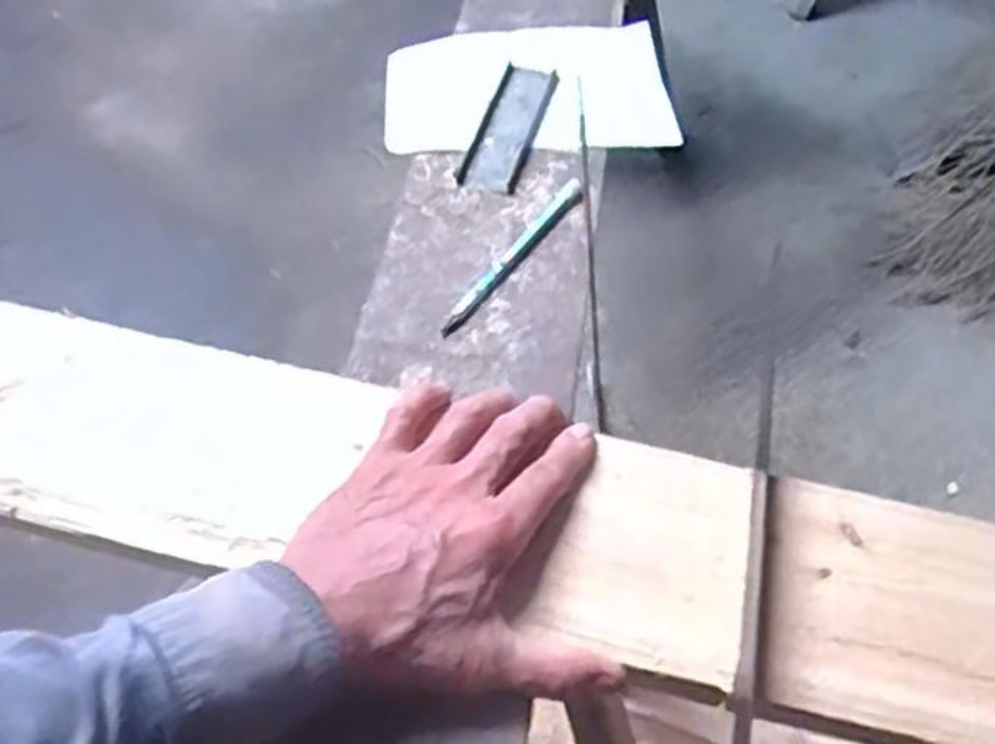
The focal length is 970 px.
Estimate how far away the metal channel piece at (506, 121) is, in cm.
69.0
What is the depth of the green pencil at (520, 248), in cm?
60.1
